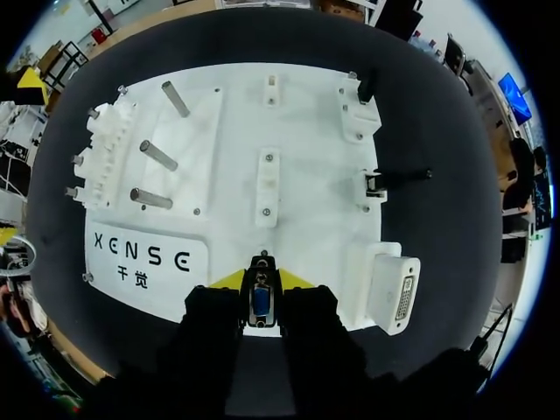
Prompt: Please report the distance between the lens and the surface at [200, 193]. Answer in a sentence.
Response: The surface at [200, 193] appears at a camera distance of 13.1 cm.

Prompt: Please report the distance between the lens and the surface at [328, 98]. Answer in a sentence.
Response: The surface at [328, 98] appears at a camera distance of 14.8 cm.

Prompt: Please report the distance between the lens and the surface at [331, 153]. Answer in a sentence.
Response: The surface at [331, 153] appears at a camera distance of 14.0 cm.

Prompt: Please report the distance between the lens and the surface at [227, 128]. Answer in a sentence.
Response: The surface at [227, 128] appears at a camera distance of 14.3 cm.

Prompt: Please report the distance between the lens and the surface at [220, 93]. Answer in a sentence.
Response: The surface at [220, 93] appears at a camera distance of 14.2 cm.

Prompt: Please report the distance between the lens and the surface at [188, 244]. Answer in a sentence.
Response: The surface at [188, 244] appears at a camera distance of 12.9 cm.

Prompt: Camera distance of the surface at [278, 267]? Answer in a sentence.
Response: Seen from the camera, the surface at [278, 267] lies at a depth of 12.9 cm.

